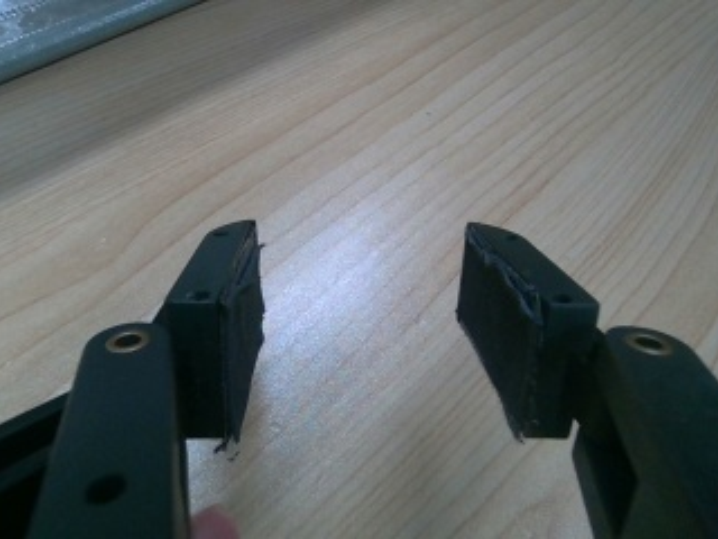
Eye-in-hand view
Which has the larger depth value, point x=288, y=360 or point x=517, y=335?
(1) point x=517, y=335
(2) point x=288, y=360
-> (2)
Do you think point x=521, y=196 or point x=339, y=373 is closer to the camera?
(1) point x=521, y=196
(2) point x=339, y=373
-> (2)
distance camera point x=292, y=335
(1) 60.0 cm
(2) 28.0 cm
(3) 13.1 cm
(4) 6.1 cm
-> (3)
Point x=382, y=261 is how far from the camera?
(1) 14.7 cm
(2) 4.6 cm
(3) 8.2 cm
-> (1)
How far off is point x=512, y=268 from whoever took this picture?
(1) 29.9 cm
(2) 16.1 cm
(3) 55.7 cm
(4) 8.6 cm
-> (4)
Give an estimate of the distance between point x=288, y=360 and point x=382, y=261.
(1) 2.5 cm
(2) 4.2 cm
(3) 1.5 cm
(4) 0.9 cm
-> (2)
